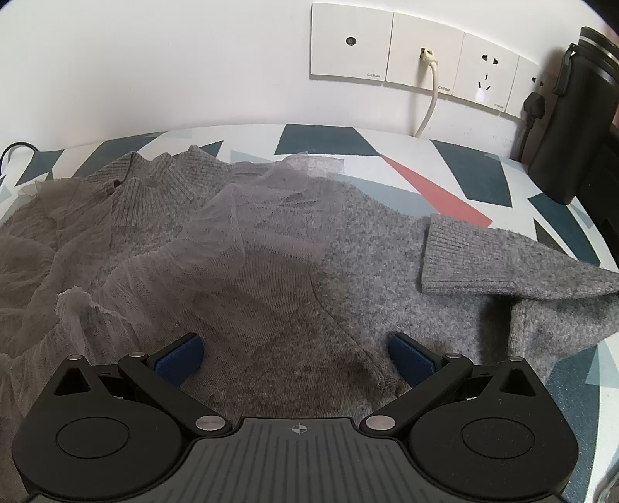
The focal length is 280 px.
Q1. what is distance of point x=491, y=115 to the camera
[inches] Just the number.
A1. 10.9

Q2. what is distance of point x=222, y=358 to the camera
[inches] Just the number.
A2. 5.6

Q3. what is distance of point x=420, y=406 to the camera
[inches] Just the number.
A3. 2.4

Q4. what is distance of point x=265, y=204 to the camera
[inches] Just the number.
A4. 7.6

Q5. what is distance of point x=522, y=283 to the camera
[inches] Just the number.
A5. 5.3

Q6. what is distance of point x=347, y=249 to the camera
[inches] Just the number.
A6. 7.4

